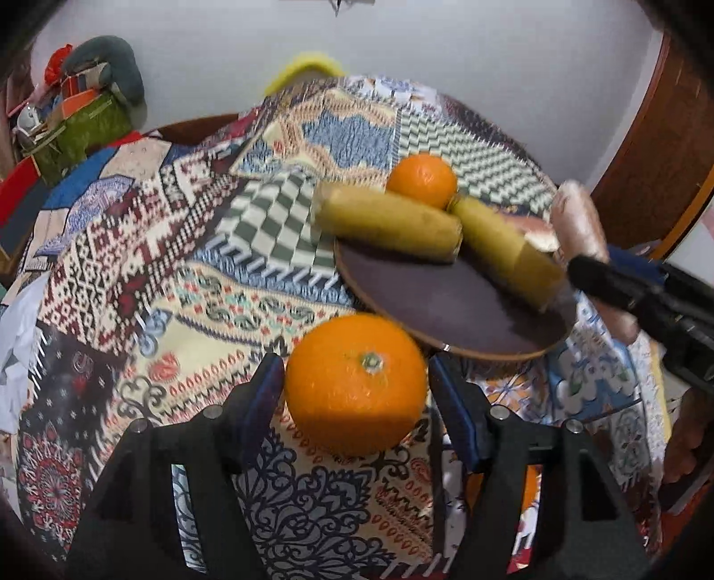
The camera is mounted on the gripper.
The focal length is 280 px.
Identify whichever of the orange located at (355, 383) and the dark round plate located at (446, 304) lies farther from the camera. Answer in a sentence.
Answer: Of the orange located at (355, 383) and the dark round plate located at (446, 304), the one sitting further away is the dark round plate.
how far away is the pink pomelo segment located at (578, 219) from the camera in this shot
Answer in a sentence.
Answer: In camera coordinates, the pink pomelo segment located at (578, 219) has a depth of 0.102 m.
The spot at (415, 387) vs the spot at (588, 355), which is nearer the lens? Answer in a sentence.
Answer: Of the spot at (415, 387) and the spot at (588, 355), the lower depth value goes to the spot at (415, 387).
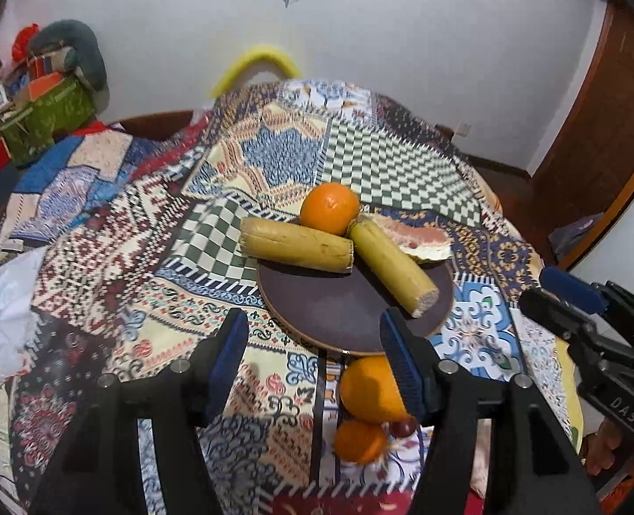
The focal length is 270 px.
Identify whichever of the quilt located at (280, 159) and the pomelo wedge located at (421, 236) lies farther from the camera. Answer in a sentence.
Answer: Of the quilt located at (280, 159) and the pomelo wedge located at (421, 236), the one sitting further away is the quilt.
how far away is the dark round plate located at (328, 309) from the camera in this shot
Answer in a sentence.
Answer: In camera coordinates, the dark round plate located at (328, 309) has a depth of 0.236 m.
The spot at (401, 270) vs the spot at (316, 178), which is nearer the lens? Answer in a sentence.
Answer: Of the spot at (401, 270) and the spot at (316, 178), the lower depth value goes to the spot at (401, 270).
